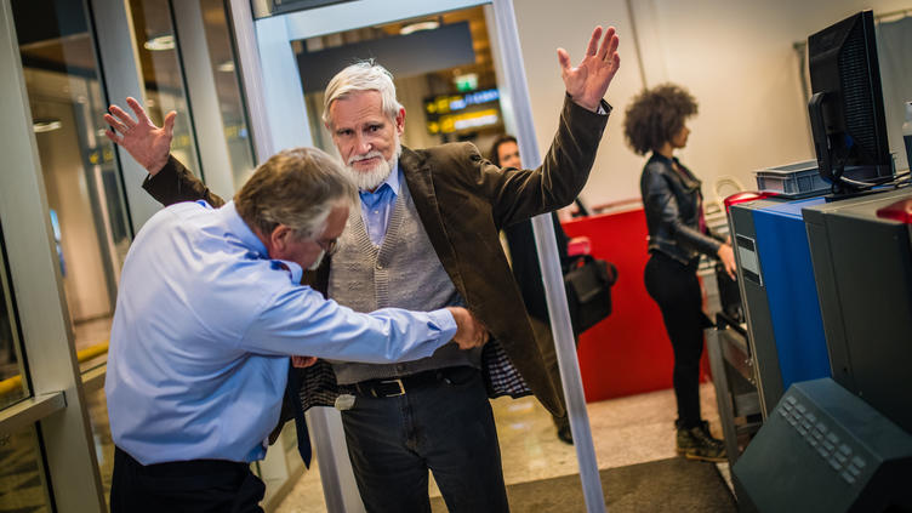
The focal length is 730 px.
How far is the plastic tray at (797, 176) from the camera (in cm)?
204.3
